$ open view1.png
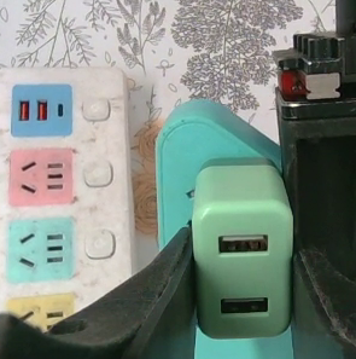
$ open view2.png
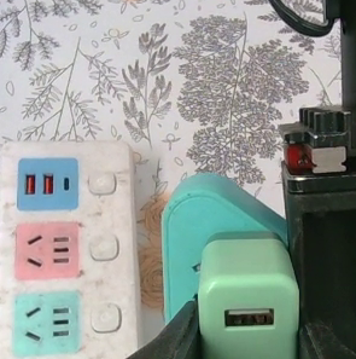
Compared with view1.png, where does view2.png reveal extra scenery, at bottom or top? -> top
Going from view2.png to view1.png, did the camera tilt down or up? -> down
